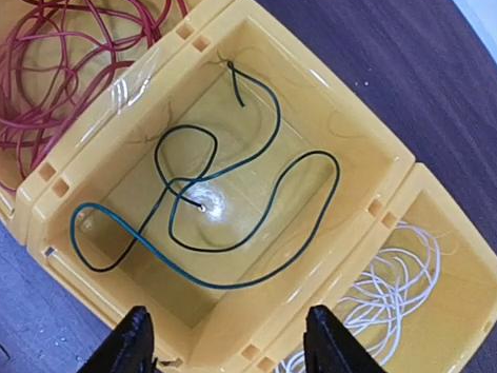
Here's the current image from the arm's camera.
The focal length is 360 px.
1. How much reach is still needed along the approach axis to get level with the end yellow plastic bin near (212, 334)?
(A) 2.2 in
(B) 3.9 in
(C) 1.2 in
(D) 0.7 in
A
